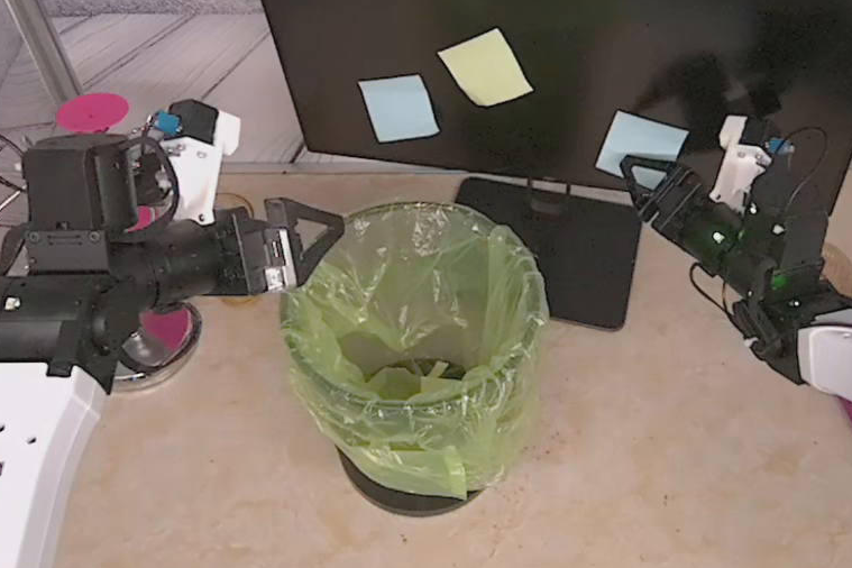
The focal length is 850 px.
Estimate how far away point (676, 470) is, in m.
0.94
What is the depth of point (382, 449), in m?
0.71
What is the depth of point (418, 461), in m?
0.71
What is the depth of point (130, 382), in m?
1.02
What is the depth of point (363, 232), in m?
0.82
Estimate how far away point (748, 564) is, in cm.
86.7
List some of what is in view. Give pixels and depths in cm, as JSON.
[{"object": "mesh bin green bag", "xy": [413, 328], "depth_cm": 89.2}]
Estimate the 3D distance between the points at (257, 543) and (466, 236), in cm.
39.3
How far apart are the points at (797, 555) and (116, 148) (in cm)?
76.5
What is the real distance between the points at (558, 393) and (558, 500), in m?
0.13
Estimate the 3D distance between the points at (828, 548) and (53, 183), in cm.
80.9
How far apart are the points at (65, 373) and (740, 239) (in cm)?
54.1
